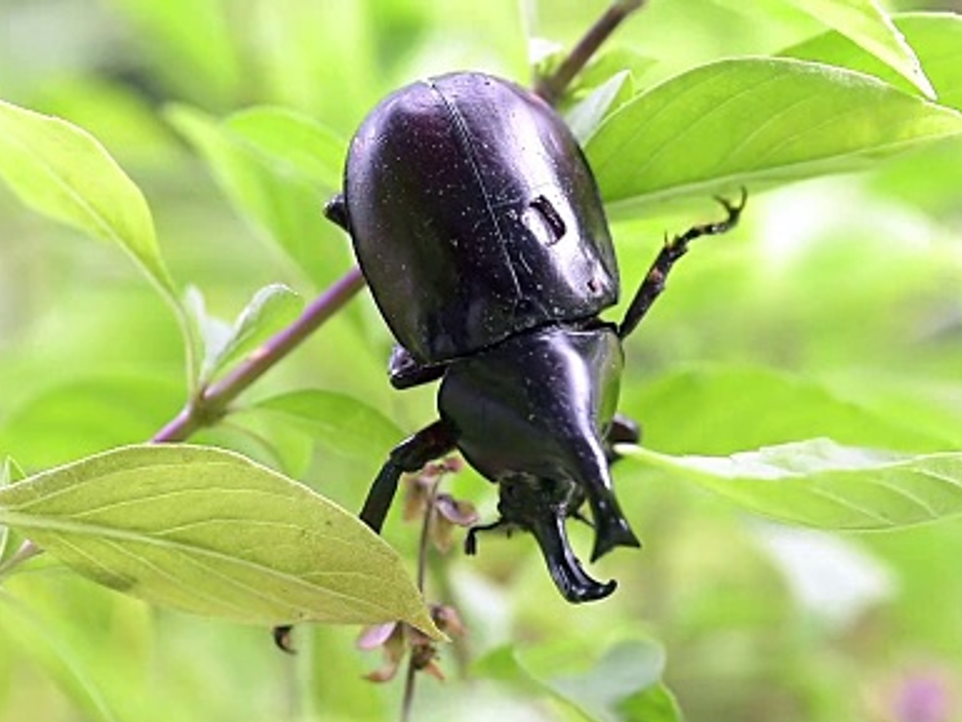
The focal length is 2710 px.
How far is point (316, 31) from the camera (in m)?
0.31
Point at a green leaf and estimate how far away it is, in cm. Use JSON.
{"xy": [211, 540], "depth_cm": 20.1}
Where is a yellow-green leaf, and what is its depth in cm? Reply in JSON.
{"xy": [850, 485], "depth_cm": 19.9}
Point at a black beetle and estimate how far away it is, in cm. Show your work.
Pixel: (498, 303)
Edges: (438, 78), (583, 598)
Apparent size = sqrt((583 - 438)**2 + (598 - 78)**2) = 540 px
Real size ~ 4.4 cm
Depth = focal length * real size / apparent size = 2710 * 4.4 / 540 = 22.1 cm
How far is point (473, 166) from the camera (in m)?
0.22
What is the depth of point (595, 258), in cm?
22.3
